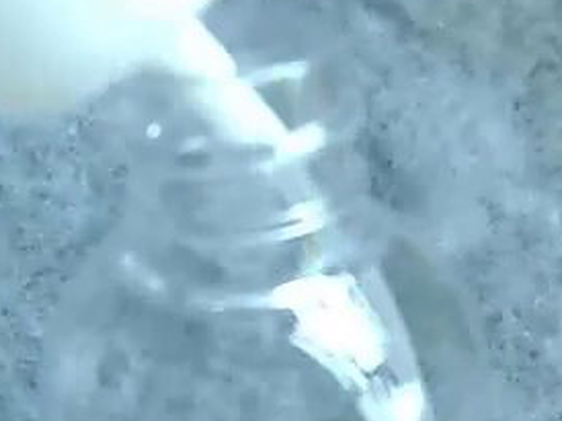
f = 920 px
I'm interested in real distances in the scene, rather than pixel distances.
<question>How distant is point (x=558, y=122) from point (x=415, y=103)? Answer in a sentence.</question>
<answer>My estimate is 30 mm.</answer>
<question>300 mm — is point (x=70, y=288) closer than that to the camera?</question>
<answer>yes</answer>
<question>How far off is point (x=558, y=122) from whoever took this picture? Answer in a sentence.</question>
<answer>I'd estimate 189 mm.</answer>
